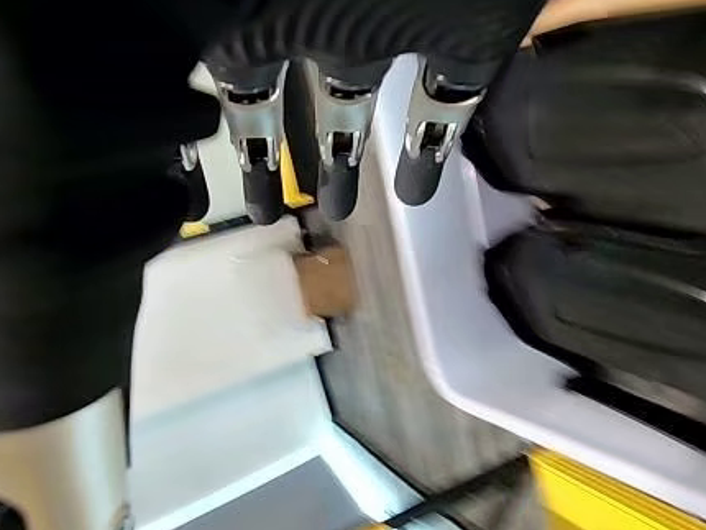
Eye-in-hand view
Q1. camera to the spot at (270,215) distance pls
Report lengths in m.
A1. Estimated at 0.19 m.

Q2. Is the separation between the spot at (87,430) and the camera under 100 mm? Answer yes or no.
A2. Yes.

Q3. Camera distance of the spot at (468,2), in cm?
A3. That's 8 cm.

